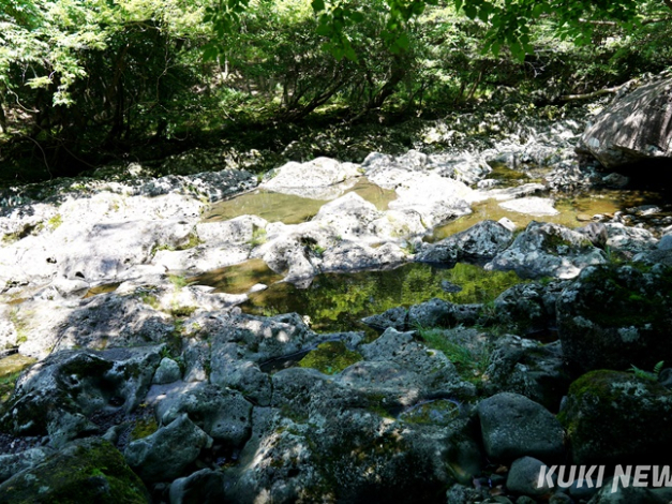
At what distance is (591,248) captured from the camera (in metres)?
7.46

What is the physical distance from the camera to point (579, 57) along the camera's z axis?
18173 mm

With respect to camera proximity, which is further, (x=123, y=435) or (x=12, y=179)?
(x=12, y=179)

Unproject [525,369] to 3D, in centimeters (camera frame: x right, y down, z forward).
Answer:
(152, 94, 385)

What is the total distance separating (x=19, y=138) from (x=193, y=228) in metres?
9.75

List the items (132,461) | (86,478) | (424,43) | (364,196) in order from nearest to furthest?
(86,478) → (132,461) → (364,196) → (424,43)

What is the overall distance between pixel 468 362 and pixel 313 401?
1585 millimetres

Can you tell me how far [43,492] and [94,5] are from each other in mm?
13129

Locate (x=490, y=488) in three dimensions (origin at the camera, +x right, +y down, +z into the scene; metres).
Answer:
(0.96, 1.46, 2.96)

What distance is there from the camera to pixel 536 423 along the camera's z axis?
3.14m

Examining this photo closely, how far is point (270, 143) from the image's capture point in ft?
61.6

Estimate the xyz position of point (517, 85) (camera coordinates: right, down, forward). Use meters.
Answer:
(8.29, -7.62, 21.91)

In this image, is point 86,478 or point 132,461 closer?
point 86,478

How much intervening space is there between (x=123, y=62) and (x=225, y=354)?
43.8ft

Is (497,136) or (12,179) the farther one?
(497,136)

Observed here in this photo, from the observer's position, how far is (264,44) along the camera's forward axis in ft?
49.8

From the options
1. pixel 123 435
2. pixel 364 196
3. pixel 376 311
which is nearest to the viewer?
pixel 123 435

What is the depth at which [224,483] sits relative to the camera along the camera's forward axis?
10.7 ft

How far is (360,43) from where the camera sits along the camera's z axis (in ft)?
54.1

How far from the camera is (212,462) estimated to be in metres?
3.65

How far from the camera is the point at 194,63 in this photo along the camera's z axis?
1589 cm

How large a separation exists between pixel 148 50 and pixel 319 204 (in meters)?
7.85

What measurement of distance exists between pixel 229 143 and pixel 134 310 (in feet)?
42.3
